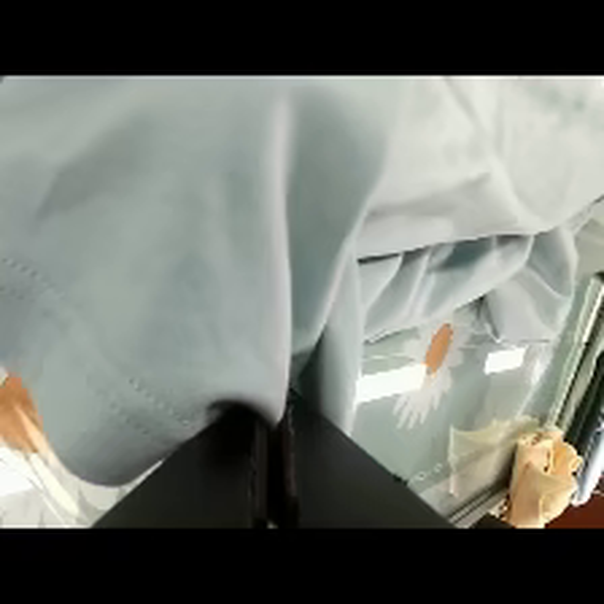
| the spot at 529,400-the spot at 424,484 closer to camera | the spot at 424,484 |
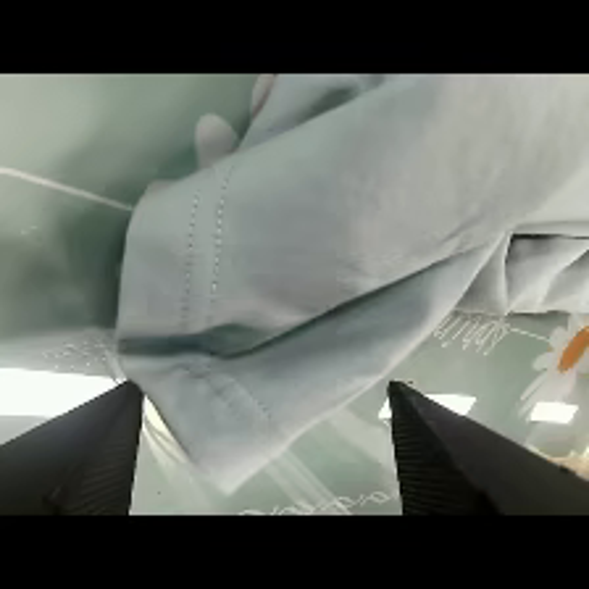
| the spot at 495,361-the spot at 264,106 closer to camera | the spot at 264,106 |
